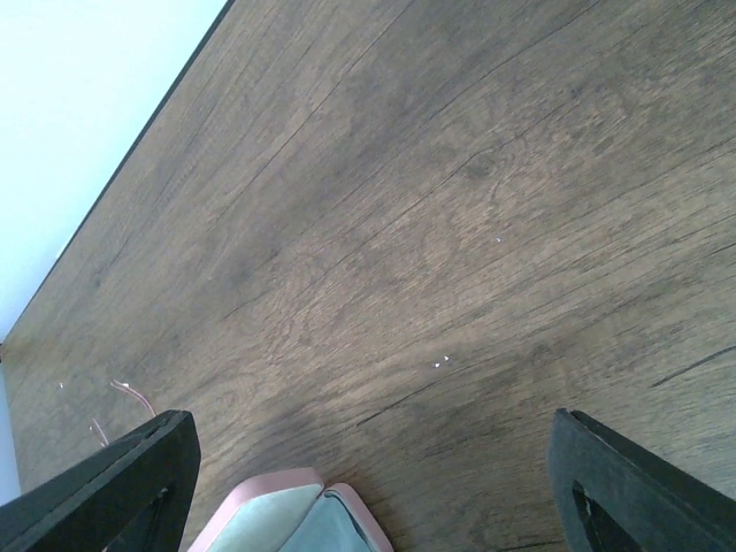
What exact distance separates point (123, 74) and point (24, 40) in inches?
3.36

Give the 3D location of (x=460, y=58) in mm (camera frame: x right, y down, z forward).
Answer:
(61, -141, 289)

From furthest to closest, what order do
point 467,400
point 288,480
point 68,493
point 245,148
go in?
point 245,148 → point 288,480 → point 467,400 → point 68,493

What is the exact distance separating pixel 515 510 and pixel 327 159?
0.274 m

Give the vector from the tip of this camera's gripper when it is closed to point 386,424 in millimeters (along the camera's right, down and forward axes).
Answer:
(13, 70, 219)

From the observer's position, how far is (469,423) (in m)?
0.278

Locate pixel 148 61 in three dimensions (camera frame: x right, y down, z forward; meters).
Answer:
(-0.229, -0.227, 0.469)

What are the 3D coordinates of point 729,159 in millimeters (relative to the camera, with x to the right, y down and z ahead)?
(170, -55, 208)

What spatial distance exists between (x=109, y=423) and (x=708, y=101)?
64.3 cm

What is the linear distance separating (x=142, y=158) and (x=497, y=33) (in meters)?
0.422

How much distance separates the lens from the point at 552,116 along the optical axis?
0.255 metres

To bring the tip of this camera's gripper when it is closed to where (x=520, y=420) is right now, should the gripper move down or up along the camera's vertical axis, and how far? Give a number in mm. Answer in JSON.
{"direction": "down", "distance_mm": 50}

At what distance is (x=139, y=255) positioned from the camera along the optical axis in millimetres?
519

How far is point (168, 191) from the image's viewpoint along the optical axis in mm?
486

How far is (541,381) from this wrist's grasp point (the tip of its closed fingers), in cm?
18.9

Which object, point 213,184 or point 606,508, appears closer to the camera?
point 606,508

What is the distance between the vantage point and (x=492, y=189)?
10.79 inches

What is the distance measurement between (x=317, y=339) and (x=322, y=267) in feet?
0.187

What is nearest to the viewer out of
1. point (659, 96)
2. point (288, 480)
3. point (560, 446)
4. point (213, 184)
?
point (560, 446)

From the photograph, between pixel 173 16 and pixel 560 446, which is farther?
pixel 173 16

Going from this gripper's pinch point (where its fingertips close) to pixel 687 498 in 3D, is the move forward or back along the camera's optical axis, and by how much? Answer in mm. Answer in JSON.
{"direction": "back", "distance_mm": 35}

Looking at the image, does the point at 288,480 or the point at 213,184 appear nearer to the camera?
the point at 288,480

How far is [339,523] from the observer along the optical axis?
1.055ft

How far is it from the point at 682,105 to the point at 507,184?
0.092 meters

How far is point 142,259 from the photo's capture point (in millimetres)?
515

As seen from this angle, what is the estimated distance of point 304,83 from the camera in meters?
0.371

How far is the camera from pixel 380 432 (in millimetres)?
317
